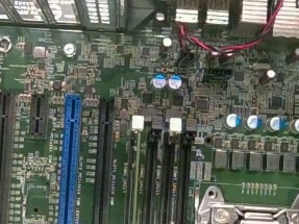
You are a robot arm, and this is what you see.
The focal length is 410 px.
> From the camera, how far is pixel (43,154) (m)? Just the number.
0.245
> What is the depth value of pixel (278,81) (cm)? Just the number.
26.1
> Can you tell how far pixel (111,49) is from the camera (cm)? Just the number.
25.6
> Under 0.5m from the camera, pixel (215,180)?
yes
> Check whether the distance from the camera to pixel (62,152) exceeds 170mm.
yes
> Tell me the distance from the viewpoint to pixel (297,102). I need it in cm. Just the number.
26.1
